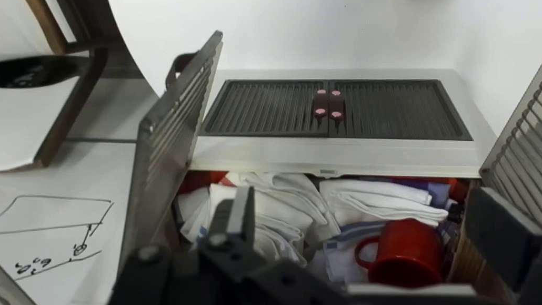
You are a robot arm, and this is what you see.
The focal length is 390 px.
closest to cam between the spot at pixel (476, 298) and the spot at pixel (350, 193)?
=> the spot at pixel (476, 298)
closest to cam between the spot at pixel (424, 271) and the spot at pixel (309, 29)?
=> the spot at pixel (424, 271)
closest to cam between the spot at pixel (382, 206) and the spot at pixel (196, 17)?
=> the spot at pixel (382, 206)
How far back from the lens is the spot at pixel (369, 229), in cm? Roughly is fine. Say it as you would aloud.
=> fifty centimetres
